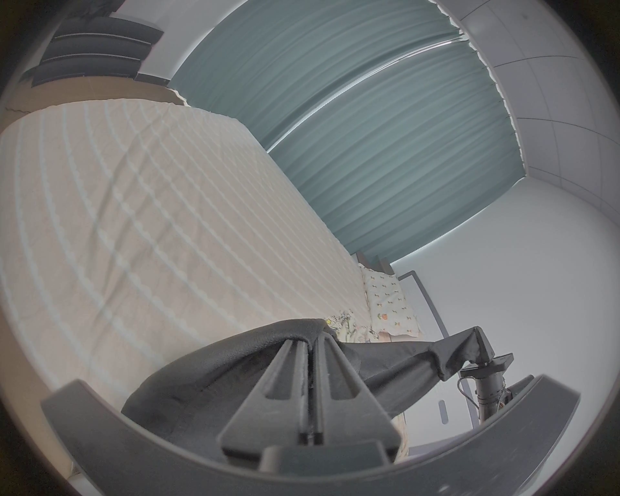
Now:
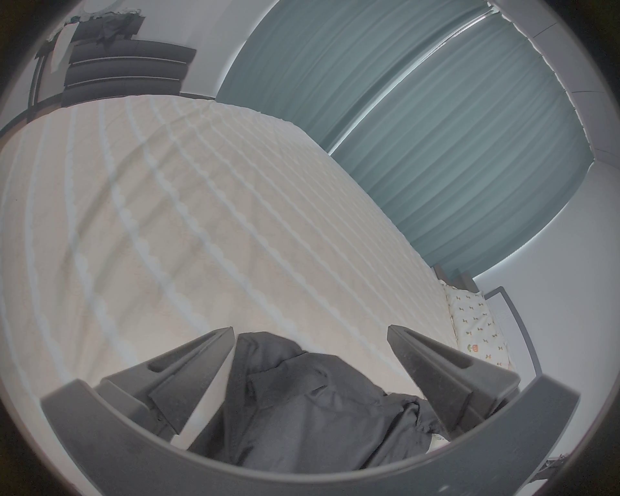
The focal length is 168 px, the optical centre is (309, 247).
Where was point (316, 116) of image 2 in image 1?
[262, 113]
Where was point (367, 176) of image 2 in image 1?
[300, 173]
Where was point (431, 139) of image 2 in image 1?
[359, 146]
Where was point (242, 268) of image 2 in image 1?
[193, 239]
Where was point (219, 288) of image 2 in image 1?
[182, 248]
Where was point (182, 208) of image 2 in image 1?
[158, 203]
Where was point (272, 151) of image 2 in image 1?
[215, 155]
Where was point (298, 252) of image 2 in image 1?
[227, 232]
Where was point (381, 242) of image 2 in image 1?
[298, 229]
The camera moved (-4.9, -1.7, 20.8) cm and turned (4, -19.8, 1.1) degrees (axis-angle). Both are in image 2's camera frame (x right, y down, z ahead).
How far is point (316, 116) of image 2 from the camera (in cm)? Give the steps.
Match in image 1: (262, 113)
Lens distortion: too large to triangulate
Depth by eye ≈ 118.7 cm
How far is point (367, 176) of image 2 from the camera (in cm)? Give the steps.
Match in image 1: (300, 173)
Lens distortion: small
Corrected for the turn = (300, 173) rotated by (-4, 19.8, -1.1) degrees = (358, 184)
Shift in x = 358 - 367 = -9 px, too small to triangulate
Depth by eye ≈ 128.7 cm
